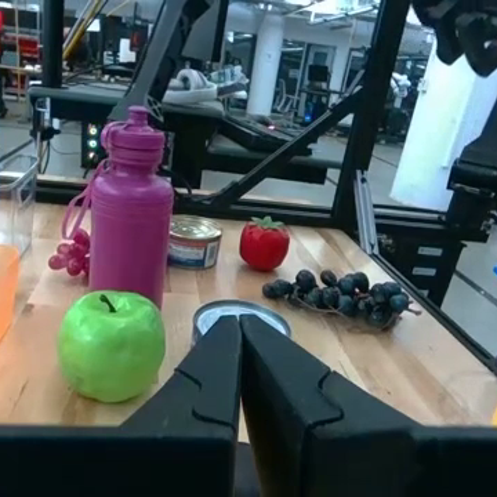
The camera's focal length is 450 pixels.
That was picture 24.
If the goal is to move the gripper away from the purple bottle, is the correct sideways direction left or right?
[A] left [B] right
B

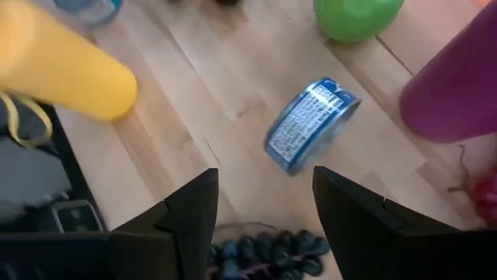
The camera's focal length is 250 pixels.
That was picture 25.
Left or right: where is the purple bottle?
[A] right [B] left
A

